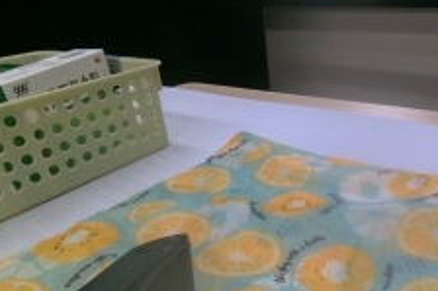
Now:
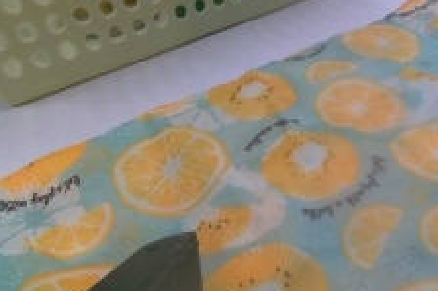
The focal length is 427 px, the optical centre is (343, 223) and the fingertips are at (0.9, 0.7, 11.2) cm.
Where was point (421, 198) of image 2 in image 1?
out of view
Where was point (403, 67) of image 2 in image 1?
[214, 196]
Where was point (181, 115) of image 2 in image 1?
[5, 270]
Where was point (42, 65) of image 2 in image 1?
out of view
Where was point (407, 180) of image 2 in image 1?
[205, 282]
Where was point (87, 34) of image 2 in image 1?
out of view
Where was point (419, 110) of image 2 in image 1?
[223, 226]
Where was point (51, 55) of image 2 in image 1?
out of view
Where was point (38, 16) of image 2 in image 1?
out of view
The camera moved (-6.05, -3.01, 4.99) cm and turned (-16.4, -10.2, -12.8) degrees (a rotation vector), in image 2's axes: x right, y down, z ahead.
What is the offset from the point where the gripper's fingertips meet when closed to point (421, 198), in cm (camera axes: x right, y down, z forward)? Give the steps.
In image 1: out of view, so can't triangulate
Depth ≈ 18.9 cm
Right of the camera = (x − centre x) × depth / focal length = (421 − 343) × 18.9 / 427 = 3.5 cm
Down from the camera = (y − centre y) × depth / focal length = (198 − 223) × 18.9 / 427 = -1.1 cm
Offset = (right, down, depth) − fingertips = (3.5, -1.1, 18.9) − (0.9, 0.7, 11.2) = (2.6, -1.8, 7.7) cm
Would closing now pinch that exact spot? no
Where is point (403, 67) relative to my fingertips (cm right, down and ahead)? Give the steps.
In image 1: (214, 196)
Lens distortion: small
Without the rotation = (214, 196) rotated by (16.4, 10.2, 12.8) degrees = (311, 50)
Disparity in x = 311 − 403 = -92 px
Pixels from centre = 311 − 343 = -32 px
Depth = (focal length × move right − pixels from centre × move ahead) / disparity = (427 × (-6.05) − (-32) × 4.99) / (-92) = (-2583.35 − (-159.68)) / (-92) = -2423.67 / (-92) = 26.3 cm
Right of the camera = (x − centre x) × depth / focal length = (403 − 343) × 26.3 / 427 = 3.7 cm
Down from the camera = (y − centre y) × depth / focal length = (67 − 223) × 26.3 / 427 = -9.6 cm
Offset = (right, down, depth) − fingertips = (3.7, -9.6, 26.3) − (0.9, 0.7, 11.2) = (2.8, -10.3, 15.1) cm
Would closing now pinch that exact spot? no
